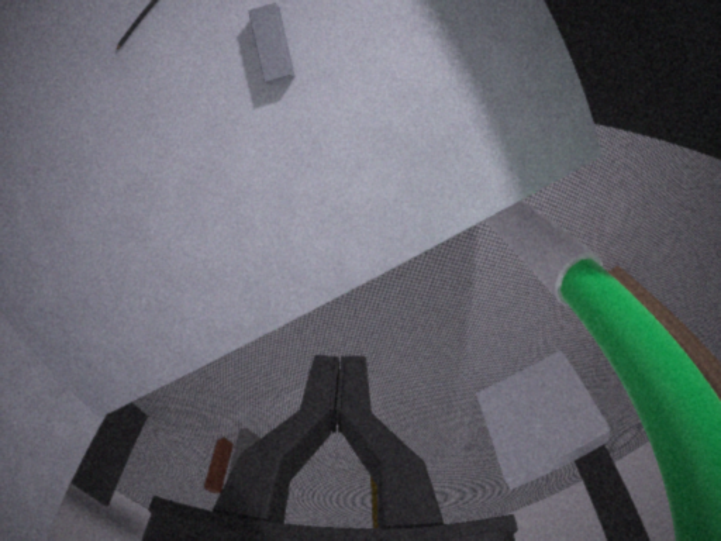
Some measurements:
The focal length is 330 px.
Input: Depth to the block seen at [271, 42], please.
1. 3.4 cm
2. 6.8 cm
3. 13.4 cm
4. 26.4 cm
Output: 4. 26.4 cm
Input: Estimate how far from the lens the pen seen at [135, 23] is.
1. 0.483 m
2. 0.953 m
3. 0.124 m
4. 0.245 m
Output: 4. 0.245 m
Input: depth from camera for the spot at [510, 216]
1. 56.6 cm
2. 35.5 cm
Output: 1. 56.6 cm
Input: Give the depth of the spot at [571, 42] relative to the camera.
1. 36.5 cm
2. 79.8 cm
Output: 1. 36.5 cm
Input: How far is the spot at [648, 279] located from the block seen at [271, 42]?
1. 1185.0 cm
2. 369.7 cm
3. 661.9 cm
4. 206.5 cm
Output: 4. 206.5 cm
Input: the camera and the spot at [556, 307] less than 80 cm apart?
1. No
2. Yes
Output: 1. No
